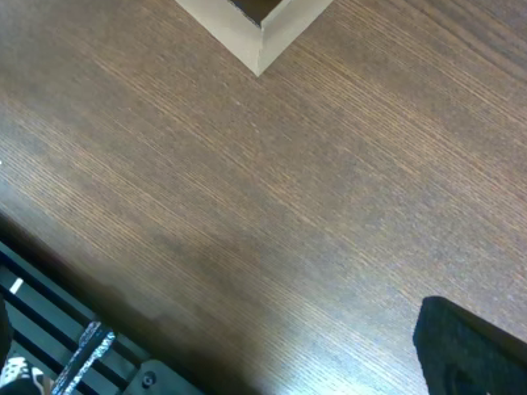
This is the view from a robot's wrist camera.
> For the hand to aim right at the box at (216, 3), up or down according to its camera? Reply in plain English.
Up, in the image.
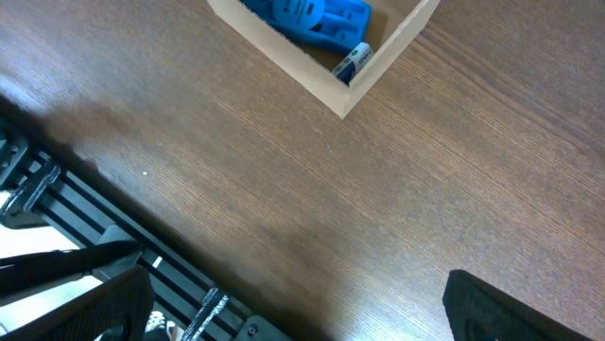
> For the hand to aim right at the box at (312, 67), up or down according to its camera? Reply in plain English.
Up, in the image.
